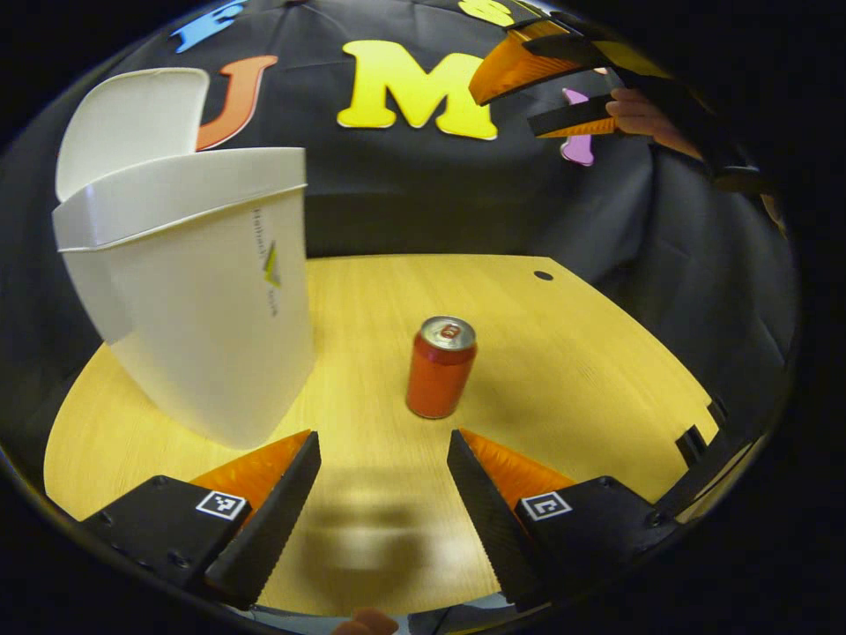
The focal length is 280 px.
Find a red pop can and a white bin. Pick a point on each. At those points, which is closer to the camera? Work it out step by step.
Red pop can: pixel (441, 368), depth ≈ 23.9 cm
White bin: pixel (199, 291), depth ≈ 14.1 cm
Compare the depths: 14.1 < 23.9
Closer: white bin
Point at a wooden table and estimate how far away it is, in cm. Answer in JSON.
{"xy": [587, 370], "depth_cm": 35.7}
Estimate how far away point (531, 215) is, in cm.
60.2
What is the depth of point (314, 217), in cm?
52.3
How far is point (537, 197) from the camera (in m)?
0.563
